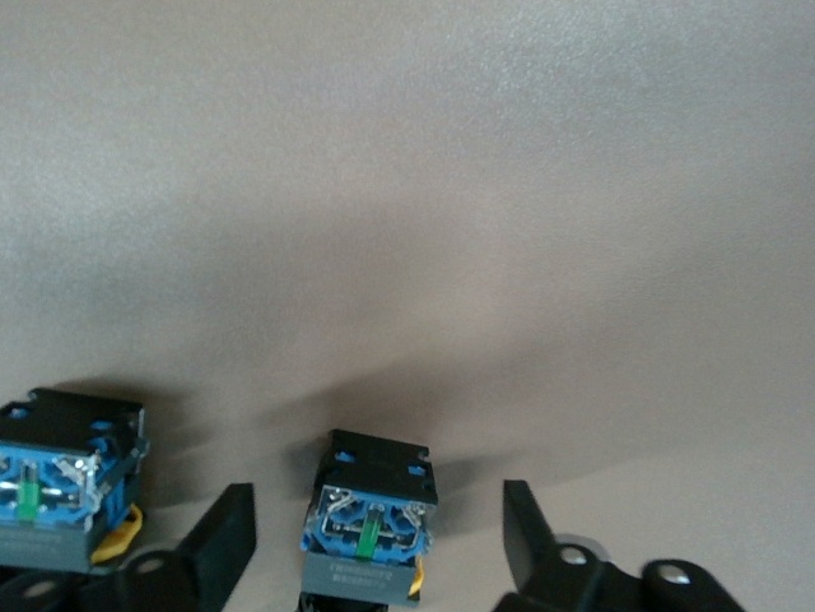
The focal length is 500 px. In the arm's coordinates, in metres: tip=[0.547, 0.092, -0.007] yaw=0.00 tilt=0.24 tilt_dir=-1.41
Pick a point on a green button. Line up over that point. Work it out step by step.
Green button: pixel (369, 525)
Where the gripper would land: (380, 498)
Offset right in the picture ≈ -0.002 m
Offset up in the picture ≈ 0.008 m, ignoring height (the point only appears below the landing spot because of the viewpoint)
Picture right, in the arm's axes = (cos(yaw), sin(yaw)) = (cos(0.00), sin(0.00)) = (1.000, 0.000)
Picture up, in the arm's axes = (-sin(yaw), cos(yaw)) = (0.000, 1.000)
Move = offset right × picture right + offset up × picture up = -0.002 × (1.000, 0.000) + 0.008 × (0.000, 1.000) = (-0.002, 0.008) m
Target = tip + move = (0.547, 0.092) + (-0.002, 0.008) = (0.545, 0.100) m
Length of the move = √((-0.002)² + 0.008²) = 0.008 m
Lined up before moving (within 0.02 m)? 0.008 < 0.02, so yes
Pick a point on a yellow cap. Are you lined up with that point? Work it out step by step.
Yellow cap: pixel (119, 536)
Where the gripper would land: (380, 498)
Offset right in the picture ≈ -0.077 m
Offset up in the picture ≈ 0.003 m
Picture right, in the arm's axes = (cos(yaw), sin(yaw)) = (cos(0.00), sin(0.00)) = (1.000, 0.000)
Picture up, in the arm's axes = (-sin(yaw), cos(yaw)) = (0.000, 1.000)
Move = offset right × picture right + offset up × picture up = -0.077 × (1.000, 0.000) + 0.003 × (0.000, 1.000) = (-0.077, 0.003) m
Target = tip + move = (0.547, 0.092) + (-0.077, 0.003) = (0.470, 0.095) m
Length of the move = √((-0.077)² + 0.003²) = 0.077 m
Lined up (within 0.02 m)? 0.077 ≥ 0.02, so no
